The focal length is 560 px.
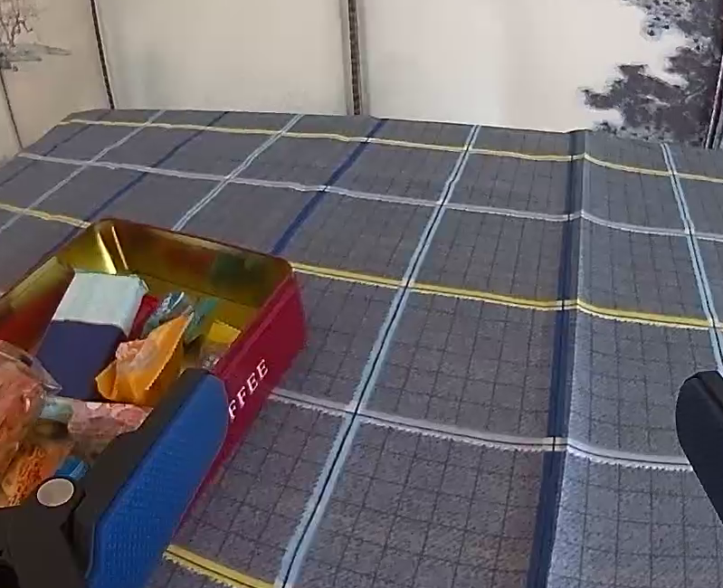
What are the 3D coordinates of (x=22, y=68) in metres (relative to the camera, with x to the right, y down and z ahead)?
(-0.803, -0.469, 1.029)

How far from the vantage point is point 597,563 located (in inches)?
8.24

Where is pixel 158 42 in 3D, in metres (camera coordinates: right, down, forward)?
(-0.352, -0.399, 0.814)

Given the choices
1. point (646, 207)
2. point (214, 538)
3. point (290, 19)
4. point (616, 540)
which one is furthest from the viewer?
point (290, 19)

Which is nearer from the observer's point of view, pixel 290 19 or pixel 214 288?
pixel 214 288

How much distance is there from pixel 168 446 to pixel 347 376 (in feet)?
0.758

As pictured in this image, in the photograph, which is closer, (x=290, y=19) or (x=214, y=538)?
(x=214, y=538)

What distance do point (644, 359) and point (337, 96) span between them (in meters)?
0.615

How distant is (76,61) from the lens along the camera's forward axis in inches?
36.14

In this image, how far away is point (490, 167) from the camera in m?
0.497

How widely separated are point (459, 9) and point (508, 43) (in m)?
0.078

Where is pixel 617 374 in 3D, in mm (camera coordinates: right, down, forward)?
(143, 50, 292)

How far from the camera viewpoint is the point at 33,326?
1.110 feet

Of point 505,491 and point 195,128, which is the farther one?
point 195,128

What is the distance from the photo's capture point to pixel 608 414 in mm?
272

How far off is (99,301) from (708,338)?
0.389m

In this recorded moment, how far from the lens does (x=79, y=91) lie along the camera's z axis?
3.167ft

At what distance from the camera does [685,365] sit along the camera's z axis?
0.288m

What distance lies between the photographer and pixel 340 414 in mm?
296

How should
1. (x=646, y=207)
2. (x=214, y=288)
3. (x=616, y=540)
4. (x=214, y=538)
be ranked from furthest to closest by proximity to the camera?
(x=646, y=207) → (x=214, y=288) → (x=214, y=538) → (x=616, y=540)

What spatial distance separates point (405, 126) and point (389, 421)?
39.1 cm

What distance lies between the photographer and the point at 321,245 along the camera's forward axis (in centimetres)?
42.1

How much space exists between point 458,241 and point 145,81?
0.726 m
